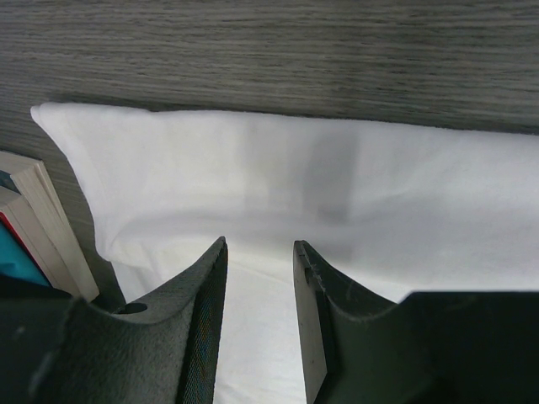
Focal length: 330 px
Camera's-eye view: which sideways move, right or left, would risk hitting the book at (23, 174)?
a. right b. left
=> b
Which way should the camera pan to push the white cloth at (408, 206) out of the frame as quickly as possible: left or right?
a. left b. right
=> a
